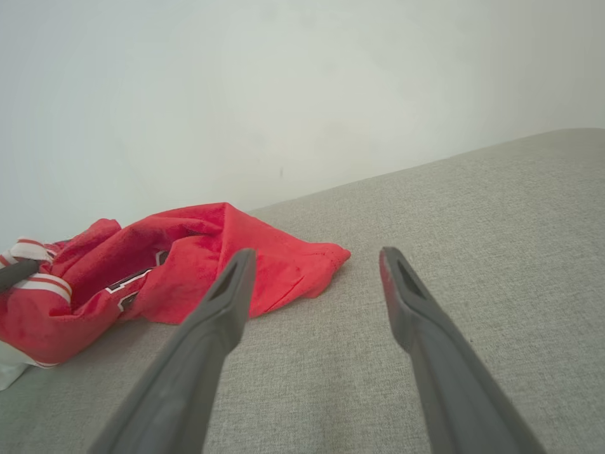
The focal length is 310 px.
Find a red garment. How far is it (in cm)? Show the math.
Position in the image: (106, 281)
Endpoints: (141, 220), (165, 321)
Apparent span = sqrt((165 - 141)**2 + (321 - 220)**2) = 104 px
Real span ~ 8.5 cm
Distance from the camera = focal length * real span / apparent span = 310 * 8.5 / 104 = 25.3 cm
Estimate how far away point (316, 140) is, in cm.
56.0
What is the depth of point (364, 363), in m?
0.187
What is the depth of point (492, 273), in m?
0.215
